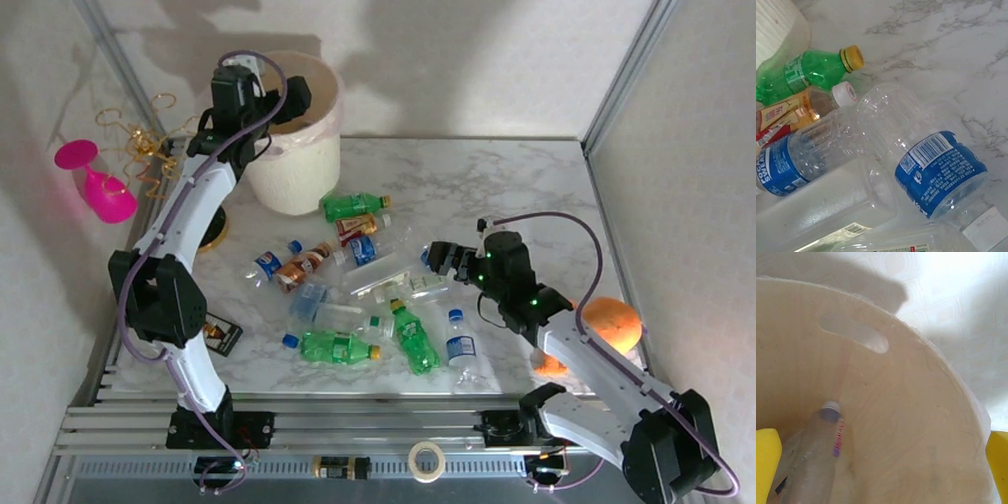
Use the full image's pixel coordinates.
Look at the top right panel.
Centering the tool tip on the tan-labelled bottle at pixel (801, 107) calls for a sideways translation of 9 centimeters to the left.
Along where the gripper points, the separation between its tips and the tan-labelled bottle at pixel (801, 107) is 23 centimeters.
